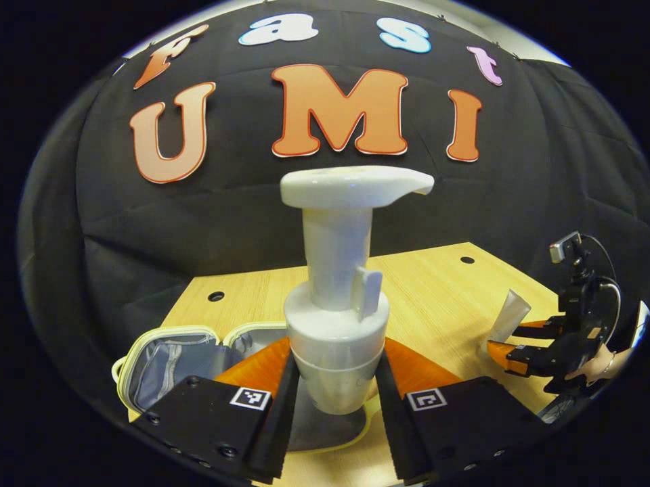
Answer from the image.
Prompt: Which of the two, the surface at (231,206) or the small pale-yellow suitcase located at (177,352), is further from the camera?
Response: surface at (231,206)

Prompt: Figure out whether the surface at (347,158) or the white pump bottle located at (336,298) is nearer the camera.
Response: white pump bottle located at (336,298)

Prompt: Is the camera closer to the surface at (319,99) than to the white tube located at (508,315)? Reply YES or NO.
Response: NO

